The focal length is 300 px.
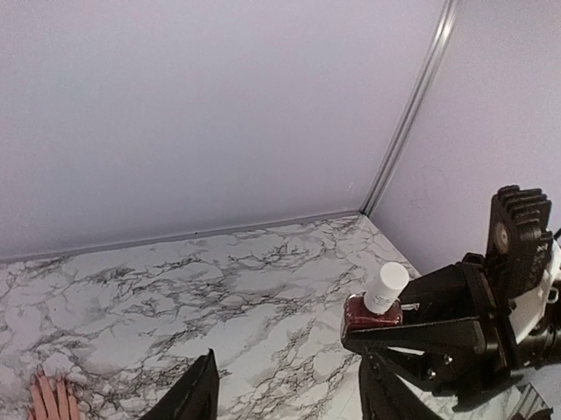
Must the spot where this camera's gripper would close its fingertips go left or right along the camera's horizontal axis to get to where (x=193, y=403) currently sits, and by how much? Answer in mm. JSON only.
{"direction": "left", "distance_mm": 26}

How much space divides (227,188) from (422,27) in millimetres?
637

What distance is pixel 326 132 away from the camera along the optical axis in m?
0.68

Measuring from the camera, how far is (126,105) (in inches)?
17.04

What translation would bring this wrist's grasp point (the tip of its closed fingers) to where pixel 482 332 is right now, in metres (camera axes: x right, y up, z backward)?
(0.112, -0.014, -0.042)

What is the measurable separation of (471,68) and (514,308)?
696 mm

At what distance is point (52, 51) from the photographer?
1.015 feet

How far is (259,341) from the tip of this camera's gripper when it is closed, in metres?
0.43

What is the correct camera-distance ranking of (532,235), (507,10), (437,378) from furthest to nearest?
(507,10)
(437,378)
(532,235)

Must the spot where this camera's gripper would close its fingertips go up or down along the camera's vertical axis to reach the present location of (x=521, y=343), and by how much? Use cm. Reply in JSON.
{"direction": "down", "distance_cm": 2.8}

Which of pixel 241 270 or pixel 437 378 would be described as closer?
pixel 437 378

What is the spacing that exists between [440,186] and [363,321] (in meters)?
0.69

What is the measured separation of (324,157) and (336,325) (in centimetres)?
40.6

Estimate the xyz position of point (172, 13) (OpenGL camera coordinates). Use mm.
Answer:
(-181, 323, -373)

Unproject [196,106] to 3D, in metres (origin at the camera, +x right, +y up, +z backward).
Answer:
(-0.162, 0.200, -0.498)

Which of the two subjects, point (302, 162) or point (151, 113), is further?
point (302, 162)

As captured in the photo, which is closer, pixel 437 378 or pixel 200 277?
pixel 437 378

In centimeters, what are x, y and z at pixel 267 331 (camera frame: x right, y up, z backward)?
(-3.3, -20.7, -50.5)

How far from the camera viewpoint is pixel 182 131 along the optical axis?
51.7 centimetres

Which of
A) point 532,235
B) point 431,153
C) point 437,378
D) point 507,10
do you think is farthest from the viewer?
point 431,153

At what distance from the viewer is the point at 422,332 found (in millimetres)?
147

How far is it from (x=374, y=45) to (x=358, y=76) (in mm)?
87

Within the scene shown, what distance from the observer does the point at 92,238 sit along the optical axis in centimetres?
54.3

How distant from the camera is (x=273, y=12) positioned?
17.51 inches

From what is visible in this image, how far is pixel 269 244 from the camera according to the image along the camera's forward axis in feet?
2.27

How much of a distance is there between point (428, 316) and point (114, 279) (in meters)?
0.54

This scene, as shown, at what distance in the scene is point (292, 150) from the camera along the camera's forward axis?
26.36 inches
